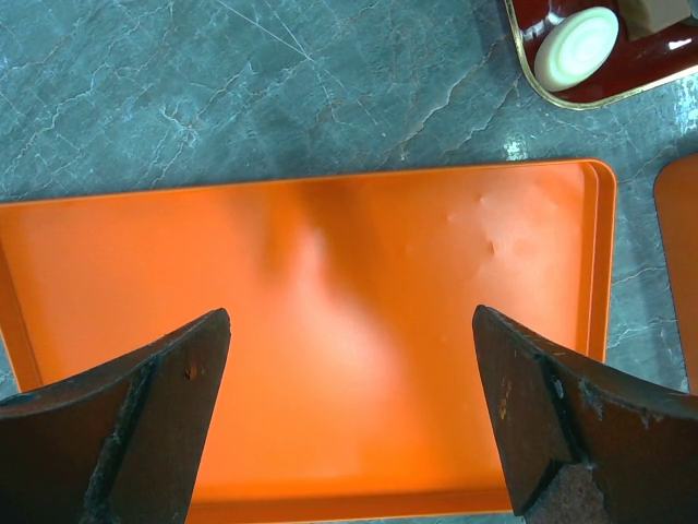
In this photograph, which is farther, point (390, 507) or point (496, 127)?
point (390, 507)

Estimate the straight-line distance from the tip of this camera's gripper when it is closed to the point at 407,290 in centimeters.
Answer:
8.7

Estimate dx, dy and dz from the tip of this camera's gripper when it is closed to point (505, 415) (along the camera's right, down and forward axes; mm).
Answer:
(43, 23, -32)

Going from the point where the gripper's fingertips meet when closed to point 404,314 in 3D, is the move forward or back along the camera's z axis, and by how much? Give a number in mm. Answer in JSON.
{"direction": "forward", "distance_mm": 85}

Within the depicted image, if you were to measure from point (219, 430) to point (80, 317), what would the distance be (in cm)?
10.3

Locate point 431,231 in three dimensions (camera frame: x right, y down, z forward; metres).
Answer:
(0.039, -0.016, 0.223)

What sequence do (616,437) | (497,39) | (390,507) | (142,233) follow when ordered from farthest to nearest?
(390,507) > (142,233) > (497,39) > (616,437)

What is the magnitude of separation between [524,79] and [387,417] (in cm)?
19.6

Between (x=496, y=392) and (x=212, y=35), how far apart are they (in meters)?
0.198

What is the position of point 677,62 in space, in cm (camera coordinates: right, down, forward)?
(14.8, -9.2, 19.4)

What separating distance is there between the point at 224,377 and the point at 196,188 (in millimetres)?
108

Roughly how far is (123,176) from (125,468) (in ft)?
0.585

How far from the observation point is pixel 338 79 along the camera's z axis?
205 mm

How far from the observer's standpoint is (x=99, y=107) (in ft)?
0.691

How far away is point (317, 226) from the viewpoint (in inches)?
8.78

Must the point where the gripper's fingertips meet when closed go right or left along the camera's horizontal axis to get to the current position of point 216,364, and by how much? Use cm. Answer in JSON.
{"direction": "left", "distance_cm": 4.2}

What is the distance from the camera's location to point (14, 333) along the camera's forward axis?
0.235m

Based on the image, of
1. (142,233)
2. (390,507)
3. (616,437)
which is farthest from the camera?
(390,507)

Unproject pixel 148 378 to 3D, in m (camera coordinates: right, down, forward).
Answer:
(-0.044, 0.024, 0.091)

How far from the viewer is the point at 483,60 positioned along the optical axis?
20.2cm

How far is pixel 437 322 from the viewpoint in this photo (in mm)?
236

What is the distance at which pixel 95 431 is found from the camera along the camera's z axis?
0.236 feet

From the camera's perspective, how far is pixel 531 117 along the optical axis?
20.8 centimetres

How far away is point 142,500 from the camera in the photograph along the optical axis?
0.088 m

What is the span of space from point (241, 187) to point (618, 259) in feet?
0.663

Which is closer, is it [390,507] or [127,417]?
[127,417]

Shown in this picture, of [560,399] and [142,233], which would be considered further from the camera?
[142,233]
